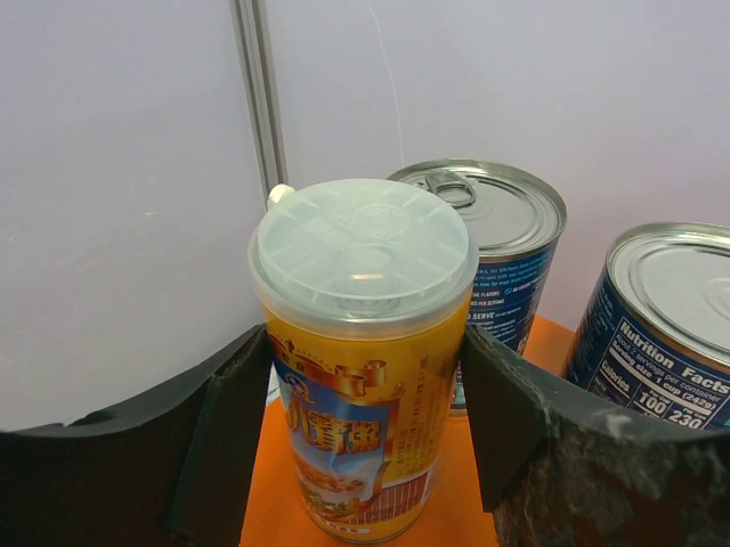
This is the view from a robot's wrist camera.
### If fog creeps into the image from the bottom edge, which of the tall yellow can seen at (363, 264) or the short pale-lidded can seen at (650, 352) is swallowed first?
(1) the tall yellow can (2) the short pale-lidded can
(2)

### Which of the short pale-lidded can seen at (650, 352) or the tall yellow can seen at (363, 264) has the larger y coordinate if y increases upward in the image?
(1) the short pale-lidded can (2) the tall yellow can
(2)

